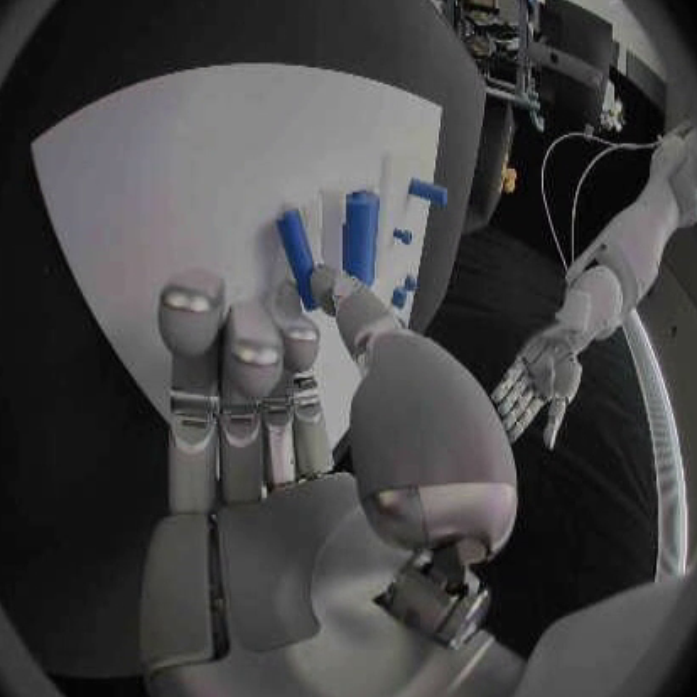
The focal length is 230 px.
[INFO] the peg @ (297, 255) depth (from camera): 5 inches
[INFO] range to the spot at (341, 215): 7 inches
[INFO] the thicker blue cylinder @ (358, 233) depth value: 6 inches
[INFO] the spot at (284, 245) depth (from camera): 5 inches
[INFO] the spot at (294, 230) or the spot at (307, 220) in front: The spot at (294, 230)
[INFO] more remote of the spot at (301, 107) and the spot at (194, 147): The spot at (301, 107)
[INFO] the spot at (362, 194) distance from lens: 6 inches
